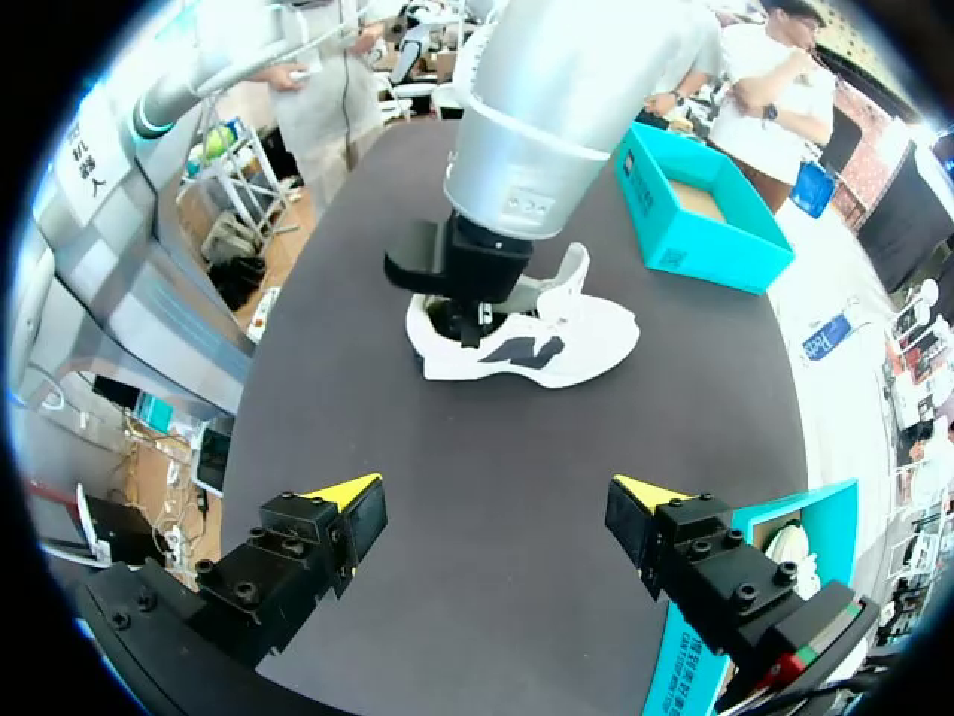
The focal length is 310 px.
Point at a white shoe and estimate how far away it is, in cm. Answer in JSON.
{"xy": [577, 336], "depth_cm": 35.0}
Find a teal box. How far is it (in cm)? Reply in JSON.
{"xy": [740, 252], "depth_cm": 39.8}
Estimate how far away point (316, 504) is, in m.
0.07
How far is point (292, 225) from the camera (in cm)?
160.1
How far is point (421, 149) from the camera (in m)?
0.64
